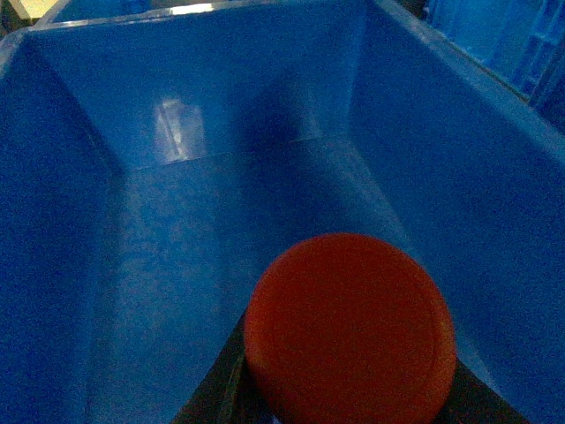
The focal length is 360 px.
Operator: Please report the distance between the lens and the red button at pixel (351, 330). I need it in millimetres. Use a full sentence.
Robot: The distance from the camera to the red button at pixel (351, 330) is 64 millimetres.
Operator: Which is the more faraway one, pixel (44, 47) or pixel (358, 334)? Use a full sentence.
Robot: Comparing pixel (358, 334) and pixel (44, 47), the more distant object is pixel (44, 47).
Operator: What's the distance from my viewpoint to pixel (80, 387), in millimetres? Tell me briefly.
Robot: The depth at pixel (80, 387) is 274 millimetres.
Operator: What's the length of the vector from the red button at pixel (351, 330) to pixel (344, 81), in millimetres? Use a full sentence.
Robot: The segment joining the red button at pixel (351, 330) and pixel (344, 81) has a length of 404 millimetres.
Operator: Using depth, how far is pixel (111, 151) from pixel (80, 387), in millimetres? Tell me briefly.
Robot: Between pixel (111, 151) and pixel (80, 387), the distance is 261 millimetres.
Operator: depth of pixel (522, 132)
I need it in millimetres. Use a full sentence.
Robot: From the viewpoint of this photo, pixel (522, 132) is 206 millimetres away.
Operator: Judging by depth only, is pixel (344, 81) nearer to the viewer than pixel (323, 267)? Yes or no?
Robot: no
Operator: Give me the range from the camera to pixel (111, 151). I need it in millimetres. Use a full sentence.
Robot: Relative to the camera, pixel (111, 151) sits at a depth of 419 millimetres.
